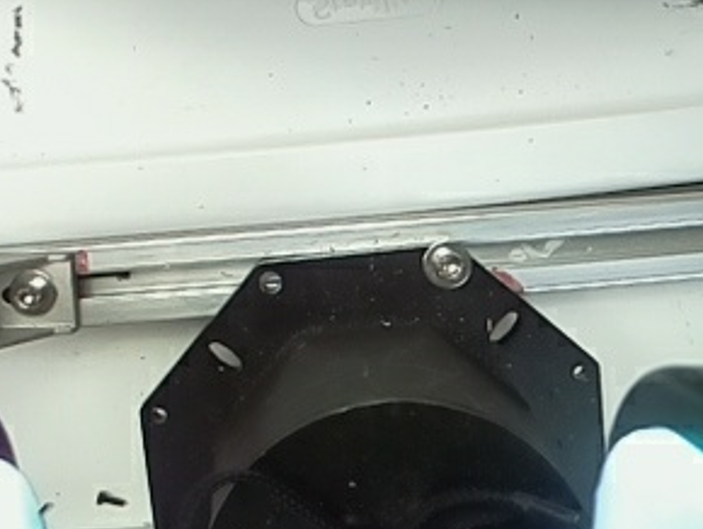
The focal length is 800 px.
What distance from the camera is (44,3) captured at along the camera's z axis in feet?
0.872

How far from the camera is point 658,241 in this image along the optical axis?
297mm

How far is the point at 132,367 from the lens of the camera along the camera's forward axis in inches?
11.96

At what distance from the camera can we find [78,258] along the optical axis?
281 millimetres

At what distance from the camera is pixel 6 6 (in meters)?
0.265

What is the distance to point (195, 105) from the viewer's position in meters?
0.274

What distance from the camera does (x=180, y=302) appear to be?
28.9 centimetres

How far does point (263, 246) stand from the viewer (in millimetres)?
285

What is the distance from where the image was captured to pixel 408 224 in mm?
285

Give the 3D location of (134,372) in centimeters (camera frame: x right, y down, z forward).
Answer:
(-8.2, 4.1, 30.4)
